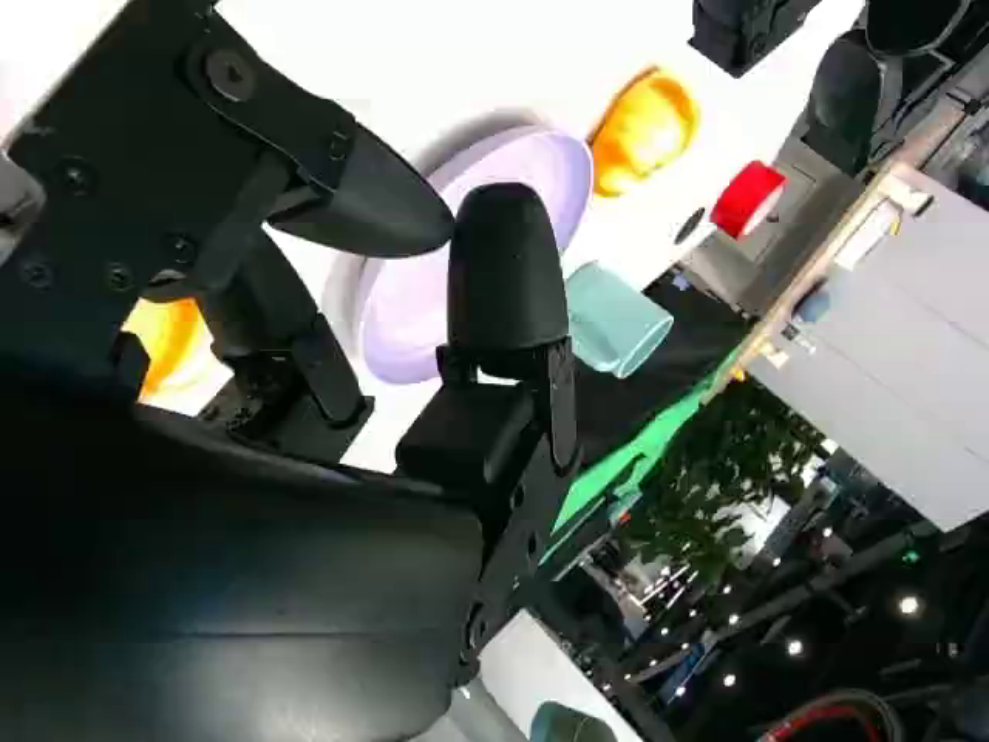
**Question:** If the teal mug @ [617, 330] were turned to face the white worktop @ [464, 62], would it be facing to the right or left in the photo?
Options: left | right
**Answer:** left

**Question:** Which horizontal direction in the image must a gripper holding the white worktop @ [464, 62] go to deliver it to the teal mug @ [617, 330], right or left?
Options: left | right
**Answer:** right

**Question:** First claim: the orange bread @ [642, 127] is closer to the camera than the white worktop @ [464, 62]. Second claim: the white worktop @ [464, 62] is closer to the camera than the orange bread @ [642, 127]. Which should be accepted, the second claim or the first claim?
Options: the second claim | the first claim
**Answer:** the second claim

**Question:** Counting pixel rows from the top of the image, which of the teal mug @ [617, 330] or the white worktop @ [464, 62] has the lower row index?
Options: the white worktop | the teal mug
**Answer:** the white worktop

